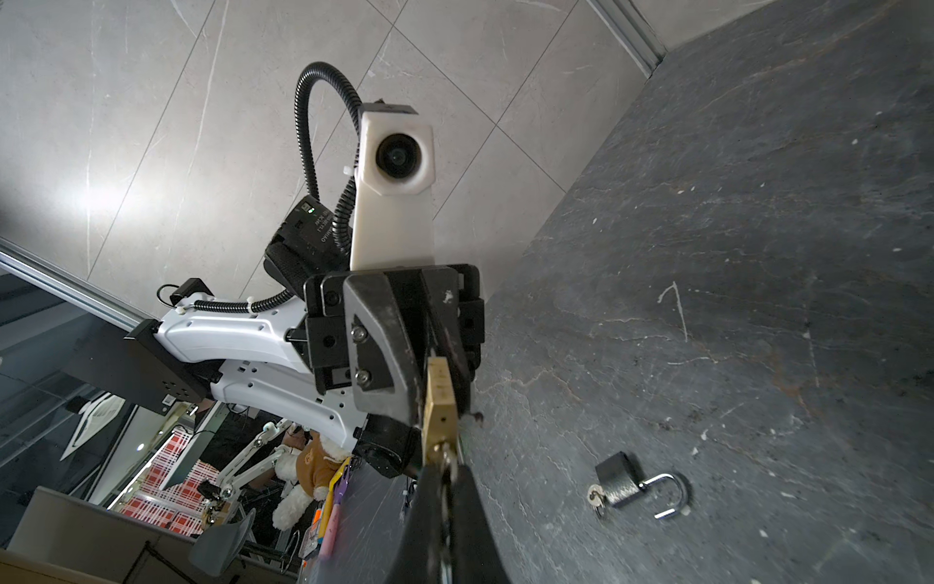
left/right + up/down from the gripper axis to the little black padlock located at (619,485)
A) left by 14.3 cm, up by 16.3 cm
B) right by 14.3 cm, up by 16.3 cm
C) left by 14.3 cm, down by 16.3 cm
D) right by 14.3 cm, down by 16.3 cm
D) right by 14.3 cm, down by 16.3 cm
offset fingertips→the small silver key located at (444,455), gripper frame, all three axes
Right by 0.0 cm, up by 1.1 cm, back by 0.1 cm.
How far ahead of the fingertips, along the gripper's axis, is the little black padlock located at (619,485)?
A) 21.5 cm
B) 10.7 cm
B) 10.7 cm
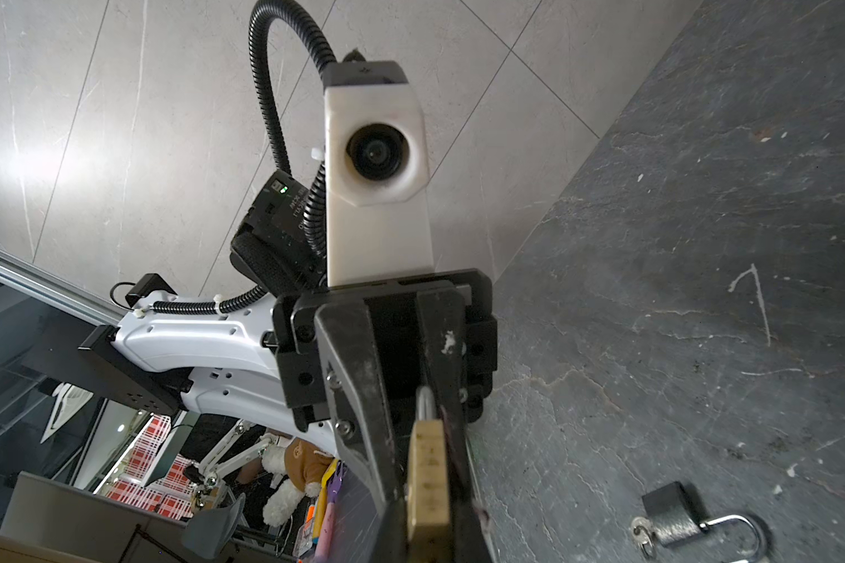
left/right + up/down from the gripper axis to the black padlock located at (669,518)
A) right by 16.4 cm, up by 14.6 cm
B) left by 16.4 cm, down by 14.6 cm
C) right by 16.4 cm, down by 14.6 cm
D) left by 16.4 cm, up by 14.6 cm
C) right by 16.4 cm, down by 14.6 cm
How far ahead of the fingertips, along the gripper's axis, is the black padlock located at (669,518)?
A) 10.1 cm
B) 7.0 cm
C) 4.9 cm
A) 10.1 cm
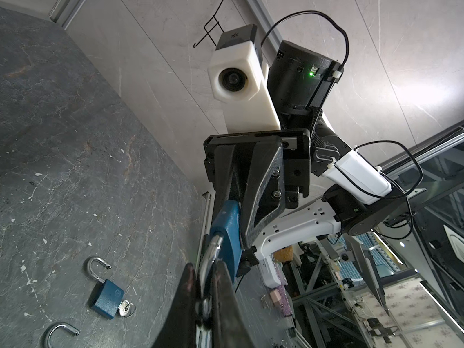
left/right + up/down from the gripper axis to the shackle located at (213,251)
Right by 0.5 cm, up by 0.8 cm.
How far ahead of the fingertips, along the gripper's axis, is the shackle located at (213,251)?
0.7 cm.
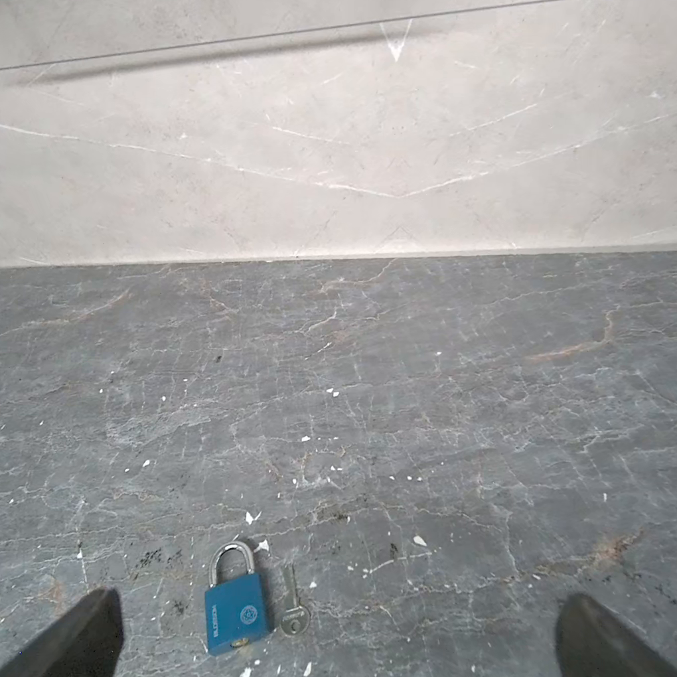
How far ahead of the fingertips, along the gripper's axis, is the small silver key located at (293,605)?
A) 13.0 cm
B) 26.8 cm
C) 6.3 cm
A) 13.0 cm
